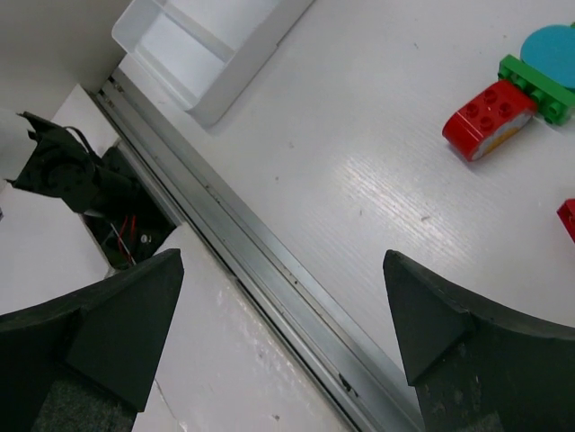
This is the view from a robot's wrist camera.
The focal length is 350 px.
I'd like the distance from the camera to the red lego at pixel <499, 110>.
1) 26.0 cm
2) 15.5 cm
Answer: 1
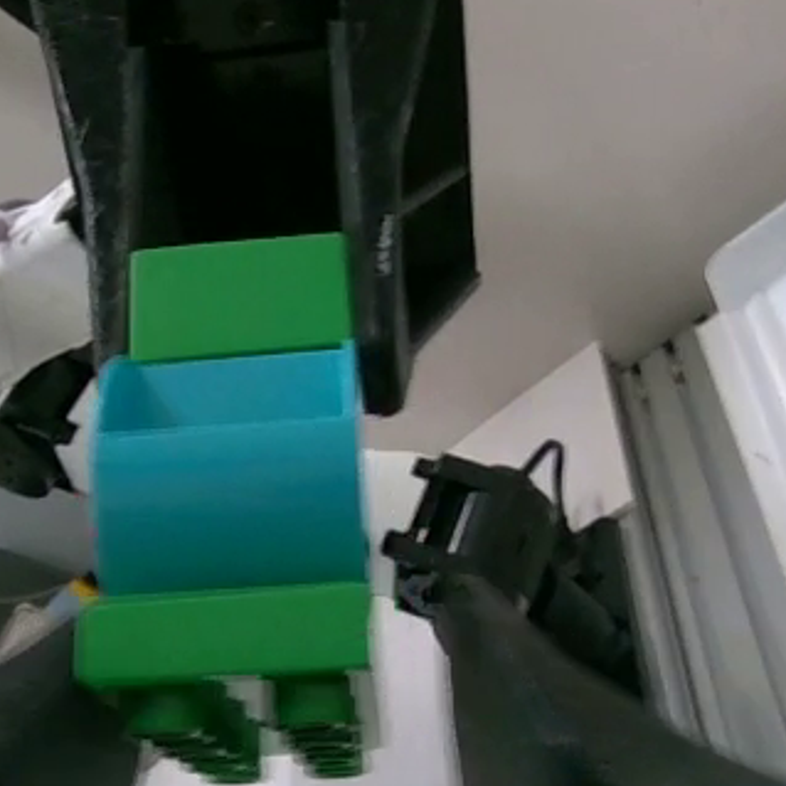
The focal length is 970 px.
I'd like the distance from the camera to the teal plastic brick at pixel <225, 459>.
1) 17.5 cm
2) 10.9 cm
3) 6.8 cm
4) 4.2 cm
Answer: 2
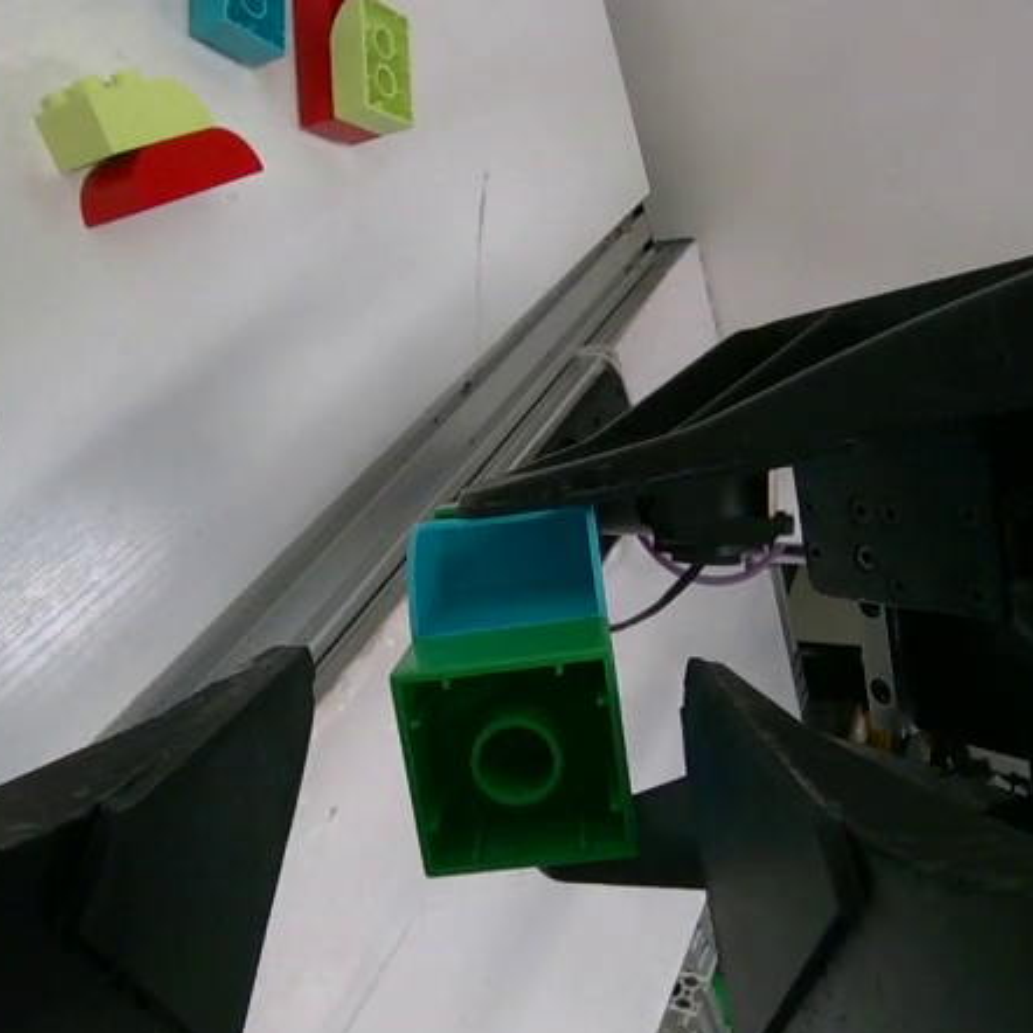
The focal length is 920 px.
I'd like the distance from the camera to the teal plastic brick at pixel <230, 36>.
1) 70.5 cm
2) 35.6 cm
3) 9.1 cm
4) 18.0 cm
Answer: 2
